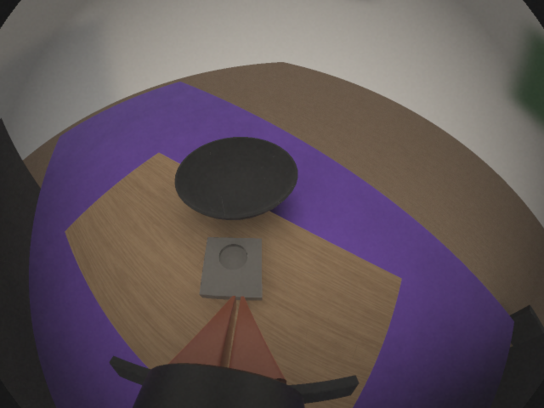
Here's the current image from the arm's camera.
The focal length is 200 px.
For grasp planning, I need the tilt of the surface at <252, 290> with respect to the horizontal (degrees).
0°.
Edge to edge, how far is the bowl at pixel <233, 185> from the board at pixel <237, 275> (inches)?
0.7 inches.
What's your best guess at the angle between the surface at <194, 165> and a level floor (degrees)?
55°.
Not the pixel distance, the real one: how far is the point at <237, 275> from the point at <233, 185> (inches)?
5.0 inches.
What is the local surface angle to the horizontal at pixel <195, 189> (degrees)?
42°.
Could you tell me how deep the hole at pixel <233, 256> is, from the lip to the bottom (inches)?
0.2 inches.
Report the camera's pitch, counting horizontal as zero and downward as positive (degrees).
49°.
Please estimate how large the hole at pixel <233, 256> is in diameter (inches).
1.1 inches.
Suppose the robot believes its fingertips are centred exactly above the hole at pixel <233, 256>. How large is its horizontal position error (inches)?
2.0 inches.
